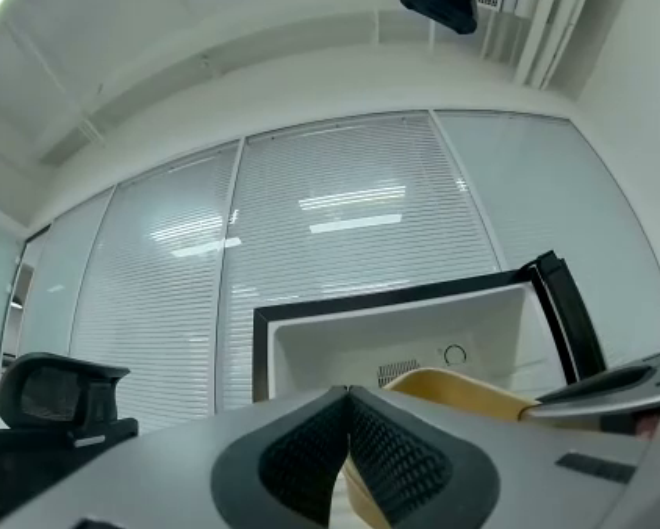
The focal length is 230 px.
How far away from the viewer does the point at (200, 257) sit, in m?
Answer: 0.989 meters
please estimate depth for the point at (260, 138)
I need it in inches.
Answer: 50.6 inches
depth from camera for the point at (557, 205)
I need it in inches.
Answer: 32.1 inches
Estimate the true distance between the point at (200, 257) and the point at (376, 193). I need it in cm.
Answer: 82.1 centimeters
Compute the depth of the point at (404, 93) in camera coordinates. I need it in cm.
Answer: 125.5 centimeters
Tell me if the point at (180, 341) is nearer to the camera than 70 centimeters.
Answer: No
